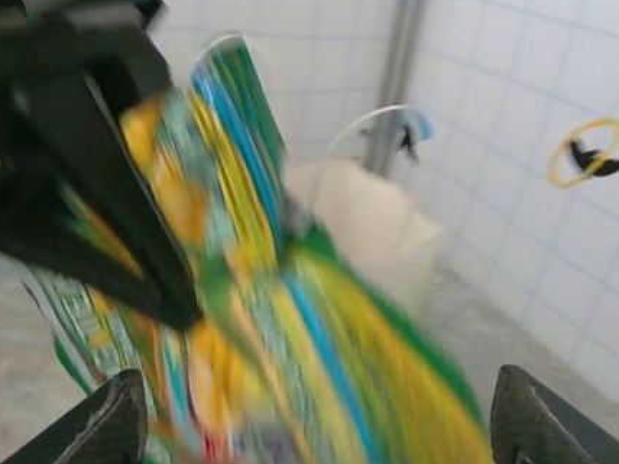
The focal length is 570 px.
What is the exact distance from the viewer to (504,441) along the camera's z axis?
91 mm

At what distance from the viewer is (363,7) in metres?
0.806

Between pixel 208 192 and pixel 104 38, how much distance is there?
0.209ft

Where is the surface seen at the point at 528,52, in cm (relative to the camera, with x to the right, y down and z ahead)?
(27.4, -22.4, 69.1)

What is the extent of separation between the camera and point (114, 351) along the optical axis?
0.177 meters

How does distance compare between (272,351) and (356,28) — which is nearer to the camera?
(272,351)

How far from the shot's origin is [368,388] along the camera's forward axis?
0.425ft

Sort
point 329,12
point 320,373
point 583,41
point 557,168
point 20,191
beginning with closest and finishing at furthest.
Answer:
1. point 320,373
2. point 20,191
3. point 583,41
4. point 557,168
5. point 329,12

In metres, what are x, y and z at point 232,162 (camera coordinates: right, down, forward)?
(-0.018, -0.016, 0.128)

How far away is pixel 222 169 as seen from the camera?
5.04 inches

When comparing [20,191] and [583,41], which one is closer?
[20,191]

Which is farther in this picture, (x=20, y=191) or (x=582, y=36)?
(x=582, y=36)

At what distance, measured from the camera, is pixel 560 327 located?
2.371 feet

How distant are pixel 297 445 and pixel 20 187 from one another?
0.338 ft

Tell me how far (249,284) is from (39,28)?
87 millimetres

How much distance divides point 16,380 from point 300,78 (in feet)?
1.725

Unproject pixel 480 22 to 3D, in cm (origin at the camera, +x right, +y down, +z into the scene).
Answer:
(23.2, -28.3, 74.6)

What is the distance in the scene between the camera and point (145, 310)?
0.162 meters

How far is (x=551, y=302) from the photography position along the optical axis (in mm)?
727

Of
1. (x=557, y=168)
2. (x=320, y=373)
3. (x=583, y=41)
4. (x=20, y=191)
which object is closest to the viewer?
(x=320, y=373)

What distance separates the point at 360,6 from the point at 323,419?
2.519ft

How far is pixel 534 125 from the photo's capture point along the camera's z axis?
0.704 metres

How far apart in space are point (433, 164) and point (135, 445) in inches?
32.31
